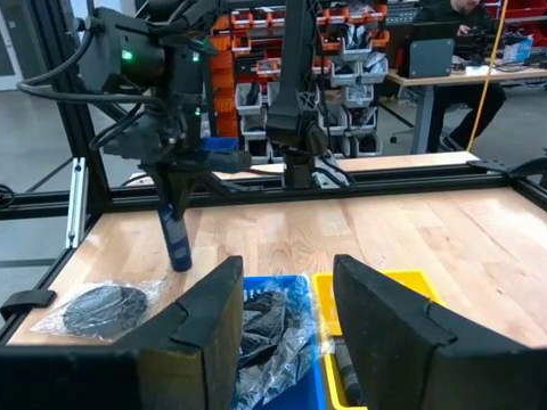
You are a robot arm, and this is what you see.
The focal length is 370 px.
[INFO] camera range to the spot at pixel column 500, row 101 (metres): 2.531
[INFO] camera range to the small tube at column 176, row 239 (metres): 0.457
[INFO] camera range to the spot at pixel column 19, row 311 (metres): 0.426
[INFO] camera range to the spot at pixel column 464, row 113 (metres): 2.749
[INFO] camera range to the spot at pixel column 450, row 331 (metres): 0.063
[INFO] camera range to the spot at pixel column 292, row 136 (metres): 0.591
